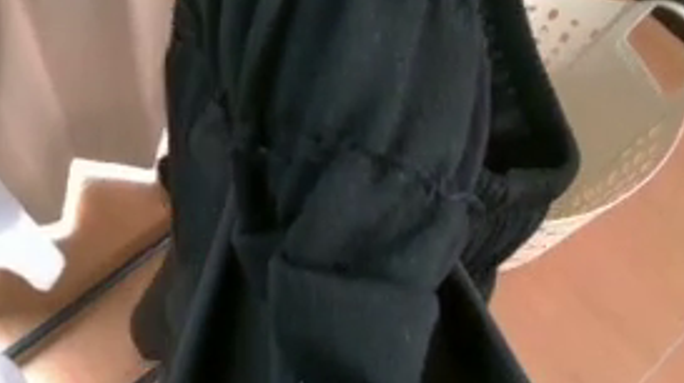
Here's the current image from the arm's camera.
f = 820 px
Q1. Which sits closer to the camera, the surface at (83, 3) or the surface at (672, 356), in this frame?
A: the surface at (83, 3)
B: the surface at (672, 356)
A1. A

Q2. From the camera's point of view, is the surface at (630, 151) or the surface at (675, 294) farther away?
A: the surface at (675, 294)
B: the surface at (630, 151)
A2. A

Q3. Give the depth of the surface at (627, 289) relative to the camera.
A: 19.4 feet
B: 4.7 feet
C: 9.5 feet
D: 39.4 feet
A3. B

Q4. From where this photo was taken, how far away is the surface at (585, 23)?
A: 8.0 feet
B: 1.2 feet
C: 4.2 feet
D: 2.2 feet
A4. C

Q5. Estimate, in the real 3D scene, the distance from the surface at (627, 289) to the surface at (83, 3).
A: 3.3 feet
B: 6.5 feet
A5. A

